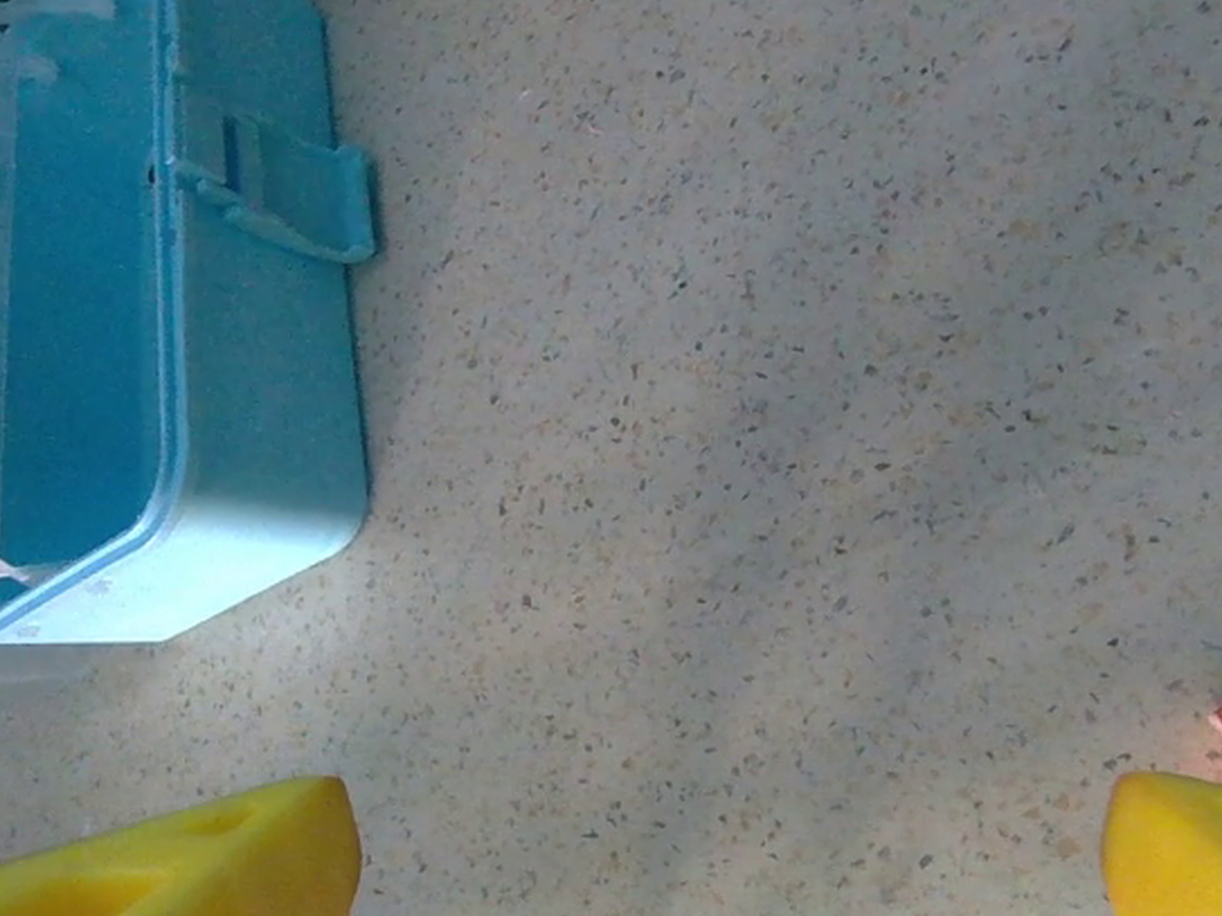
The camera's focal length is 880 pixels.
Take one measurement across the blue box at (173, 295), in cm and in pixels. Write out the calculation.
True span ≈ 13.0 cm
Edge pixels: (10, 292), (348, 299)
Span in the image = √((348 − 10)² + (299 − 292)²) = 338 px
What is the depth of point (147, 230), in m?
0.408
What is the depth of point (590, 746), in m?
0.239
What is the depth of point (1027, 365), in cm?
19.6
